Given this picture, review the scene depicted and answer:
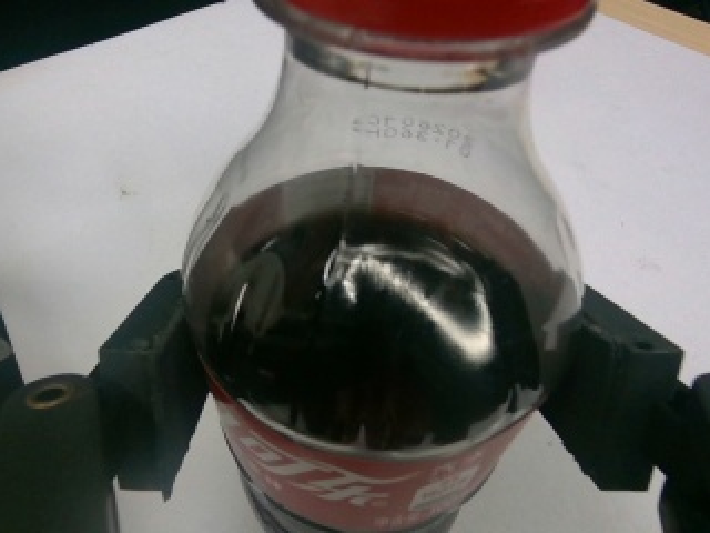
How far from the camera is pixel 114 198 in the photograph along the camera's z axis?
0.266 m

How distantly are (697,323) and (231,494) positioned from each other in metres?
0.214

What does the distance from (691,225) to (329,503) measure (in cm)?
26.5

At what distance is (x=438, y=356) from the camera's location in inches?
2.65

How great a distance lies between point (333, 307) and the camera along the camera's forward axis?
66 millimetres

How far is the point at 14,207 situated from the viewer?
26.0 centimetres

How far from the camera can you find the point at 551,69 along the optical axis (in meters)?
0.360

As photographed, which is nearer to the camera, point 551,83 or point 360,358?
point 360,358

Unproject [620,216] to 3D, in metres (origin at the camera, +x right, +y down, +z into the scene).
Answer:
(0.141, -0.027, 0.269)

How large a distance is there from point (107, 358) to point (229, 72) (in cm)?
32.2

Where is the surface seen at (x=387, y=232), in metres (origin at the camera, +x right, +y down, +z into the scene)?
(0.004, -0.005, 0.069)

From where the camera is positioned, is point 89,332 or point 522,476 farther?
point 89,332

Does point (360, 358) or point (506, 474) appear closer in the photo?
point (360, 358)

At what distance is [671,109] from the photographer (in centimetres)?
33.0

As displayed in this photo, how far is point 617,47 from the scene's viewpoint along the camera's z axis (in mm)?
380

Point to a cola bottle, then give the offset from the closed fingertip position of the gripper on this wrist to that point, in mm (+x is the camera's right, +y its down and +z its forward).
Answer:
(382, 323), offset (4, -1, -46)

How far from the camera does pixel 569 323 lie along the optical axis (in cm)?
8.5

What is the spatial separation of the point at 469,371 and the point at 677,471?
0.034 metres
